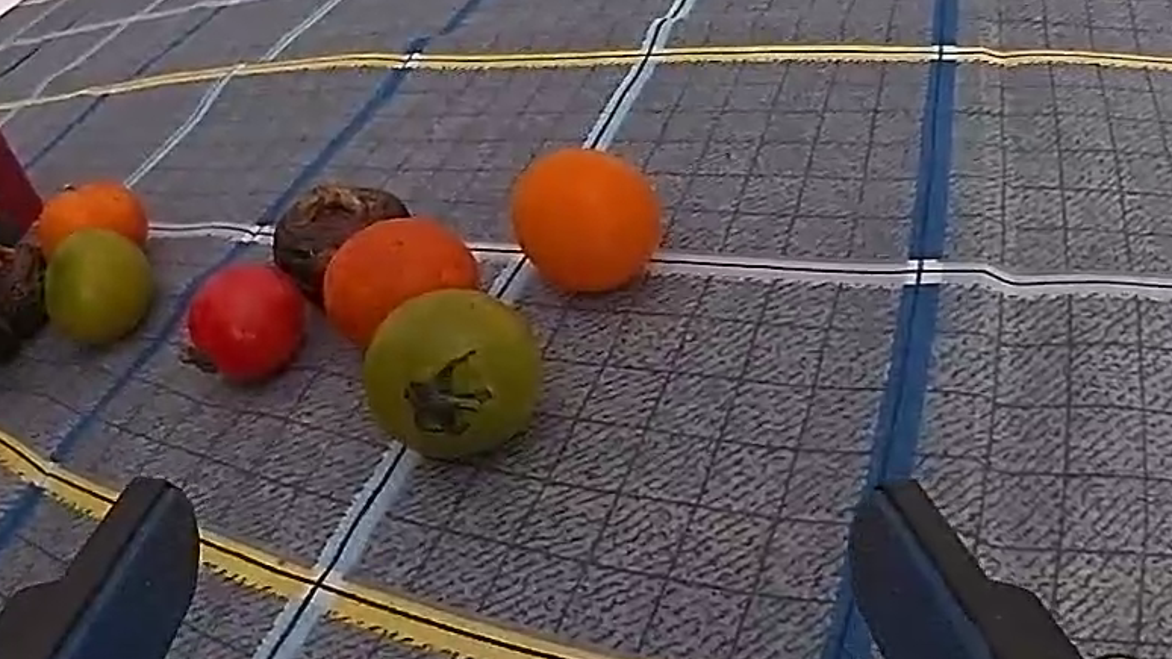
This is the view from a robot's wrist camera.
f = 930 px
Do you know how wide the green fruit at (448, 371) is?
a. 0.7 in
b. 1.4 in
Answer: b
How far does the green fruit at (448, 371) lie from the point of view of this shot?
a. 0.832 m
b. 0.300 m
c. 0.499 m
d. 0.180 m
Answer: d
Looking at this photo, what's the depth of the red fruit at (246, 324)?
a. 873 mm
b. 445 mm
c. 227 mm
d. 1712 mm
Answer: c
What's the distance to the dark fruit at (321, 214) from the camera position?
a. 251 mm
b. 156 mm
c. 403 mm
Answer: a
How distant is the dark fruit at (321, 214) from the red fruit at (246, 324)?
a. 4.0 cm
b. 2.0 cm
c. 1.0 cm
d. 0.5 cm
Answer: a
